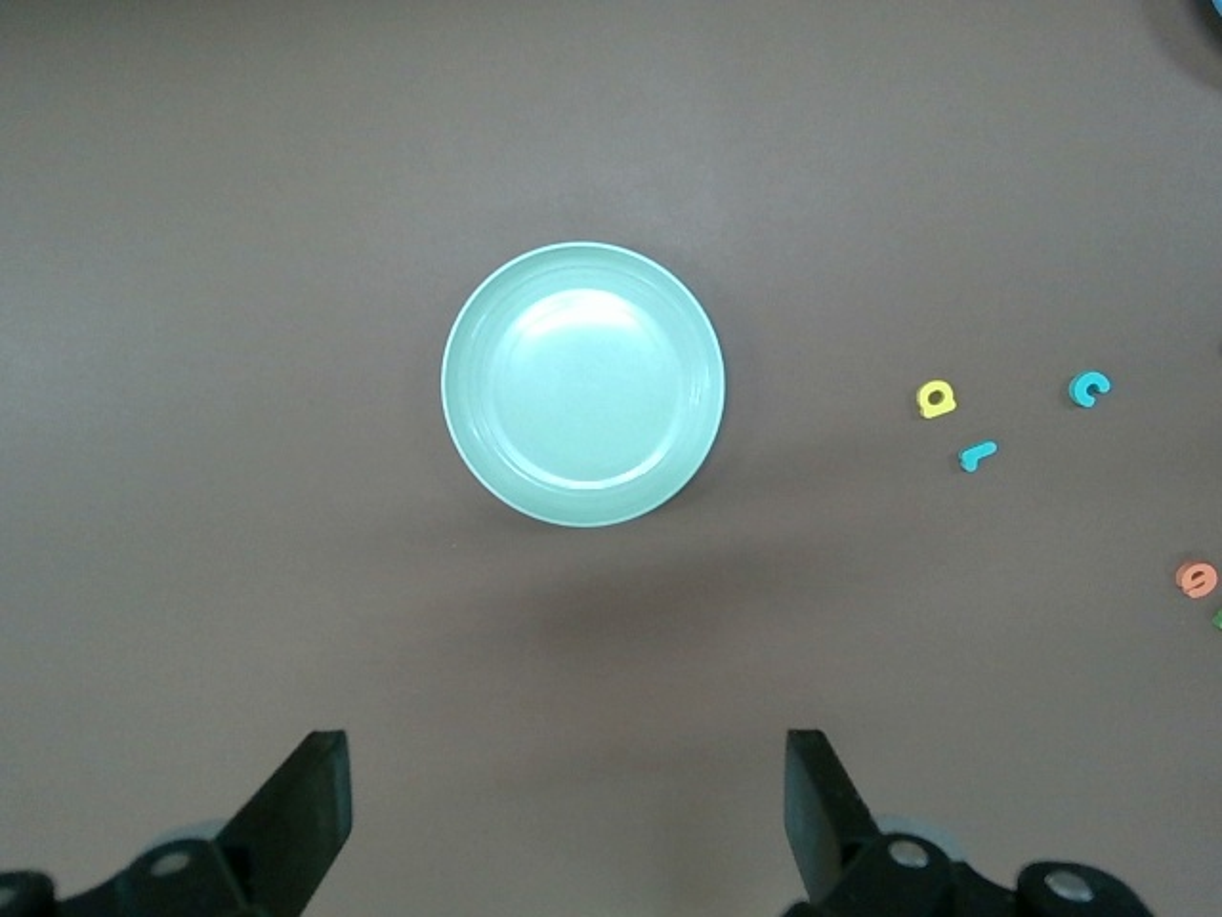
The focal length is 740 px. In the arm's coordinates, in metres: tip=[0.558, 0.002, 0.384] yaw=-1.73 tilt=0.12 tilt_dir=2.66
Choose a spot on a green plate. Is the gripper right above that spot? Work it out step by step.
Green plate: pixel (583, 373)
Going straight down, the gripper lands at: (623, 445)
Error right in the image ≈ -0.028 m
Error up in the image ≈ 0.052 m
Image right, in the arm's axes = (cos(yaw), sin(yaw)) = (cos(-1.73), sin(-1.73)) = (-0.159, -0.987)
Image up, in the arm's axes = (-sin(yaw), cos(yaw)) = (0.987, -0.159)
Move = error right × image right + error up × image up = -0.028 × (-0.159, -0.987) + 0.052 × (0.987, -0.159) = (0.056, 0.019) m
New position = tip + move = (0.558, 0.002) + (0.056, 0.019) = (0.614, 0.021) m
Distance to move = √(0.056² + 0.019²) = 0.059 m
Lined up (within 0.02 m)? 0.059 ≥ 0.02, so no
